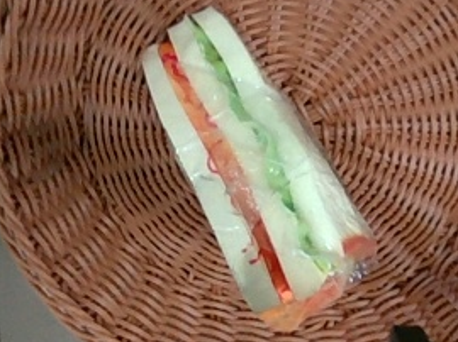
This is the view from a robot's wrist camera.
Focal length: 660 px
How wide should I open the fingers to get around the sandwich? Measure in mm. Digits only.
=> 53
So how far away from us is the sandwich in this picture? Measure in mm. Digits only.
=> 258
